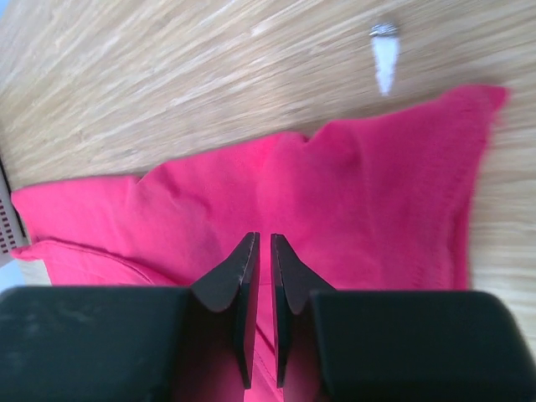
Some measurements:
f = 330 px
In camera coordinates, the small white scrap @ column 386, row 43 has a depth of fourteen centimetres.
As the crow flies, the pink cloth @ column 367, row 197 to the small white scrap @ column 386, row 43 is six centimetres.
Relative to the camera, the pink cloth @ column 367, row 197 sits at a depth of fourteen centimetres.
